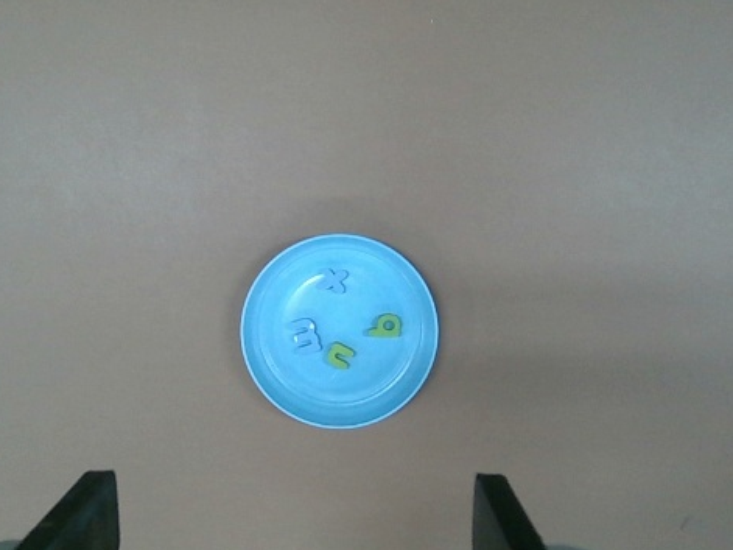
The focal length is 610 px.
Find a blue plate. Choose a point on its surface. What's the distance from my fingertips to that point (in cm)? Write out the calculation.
Where the fingertips would meet: at (295, 507), depth ~ 16.4 cm
Blue plate: at (340, 320), depth ~ 62.9 cm
Ahead = object depth - fingertip depth = 62.9 - 16.4 = 46.5 cm
Right of the fingertips ~ 1.7 cm
Down from the fingertips ~ -2.0 cm
Total distance = sqrt(ahead**2 + right**2 + down**2) = sqrt(46.5**2 + 1.7**2 + (-2.0)**2) = 46.6 cm
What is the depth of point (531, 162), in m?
0.618
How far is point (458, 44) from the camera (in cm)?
60.8
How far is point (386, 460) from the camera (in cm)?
64.9
